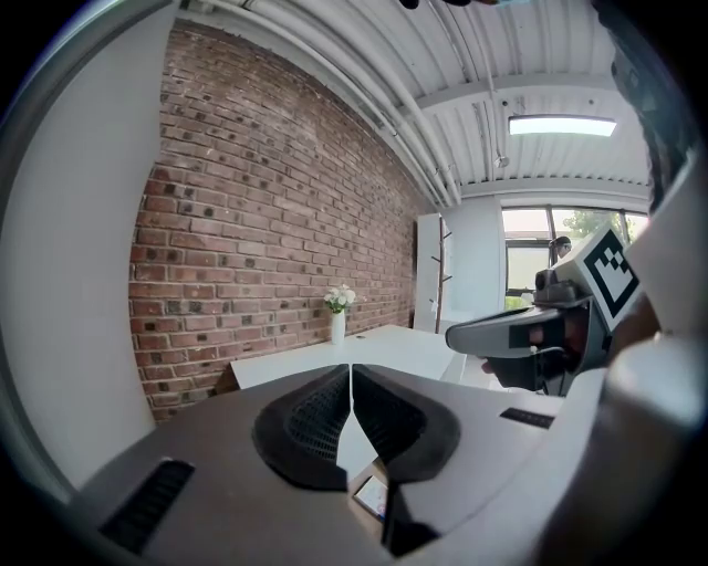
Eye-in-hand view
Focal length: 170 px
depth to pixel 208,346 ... 49 cm
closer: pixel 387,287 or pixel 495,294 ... Pixel 387,287
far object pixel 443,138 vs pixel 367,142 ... Pixel 443,138
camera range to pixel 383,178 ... 138 cm
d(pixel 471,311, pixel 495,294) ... 48 cm
